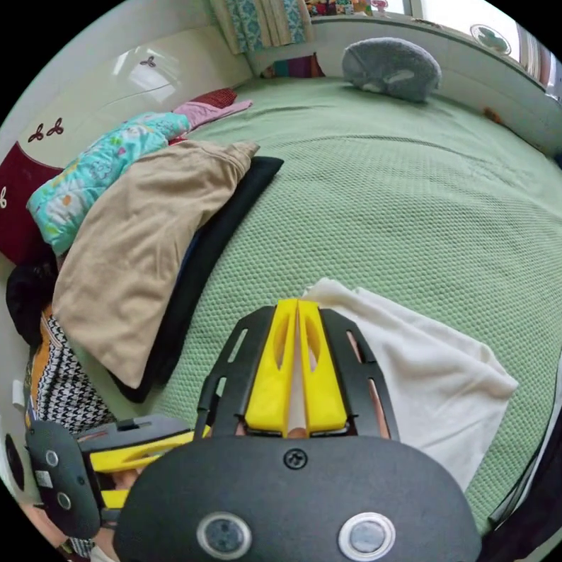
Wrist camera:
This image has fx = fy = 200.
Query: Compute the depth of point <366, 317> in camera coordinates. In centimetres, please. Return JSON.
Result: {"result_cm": 18.1}
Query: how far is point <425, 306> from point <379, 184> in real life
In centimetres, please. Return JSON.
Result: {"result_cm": 21.3}
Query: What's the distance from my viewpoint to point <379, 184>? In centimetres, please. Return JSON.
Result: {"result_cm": 28.5}
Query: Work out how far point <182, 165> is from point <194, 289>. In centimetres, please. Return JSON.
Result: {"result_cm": 20.9}
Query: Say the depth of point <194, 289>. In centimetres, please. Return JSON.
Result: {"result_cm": 26.2}
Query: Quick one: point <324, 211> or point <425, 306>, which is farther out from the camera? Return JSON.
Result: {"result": "point <324, 211>"}
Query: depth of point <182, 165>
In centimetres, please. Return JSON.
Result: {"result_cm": 28.4}
